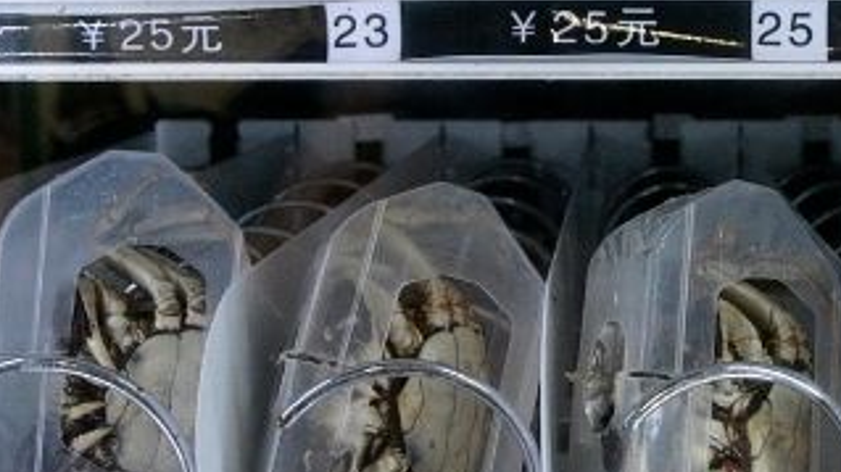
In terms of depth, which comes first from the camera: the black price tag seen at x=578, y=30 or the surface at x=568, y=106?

Of the two, the black price tag seen at x=578, y=30 and the surface at x=568, y=106, the one nearest the camera is the black price tag seen at x=578, y=30.

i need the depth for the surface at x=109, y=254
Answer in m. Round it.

Measured from the camera, the surface at x=109, y=254 is 0.55 m away.

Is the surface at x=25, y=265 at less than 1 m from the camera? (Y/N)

Y

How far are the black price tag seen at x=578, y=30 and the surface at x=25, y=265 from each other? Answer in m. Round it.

The distance separating the black price tag seen at x=578, y=30 and the surface at x=25, y=265 is roughly 0.18 m.

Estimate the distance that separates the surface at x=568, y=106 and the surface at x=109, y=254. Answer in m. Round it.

The real-world distance between the surface at x=568, y=106 and the surface at x=109, y=254 is approximately 0.23 m.

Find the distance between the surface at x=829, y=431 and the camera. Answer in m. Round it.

The depth of the surface at x=829, y=431 is 0.54 m.

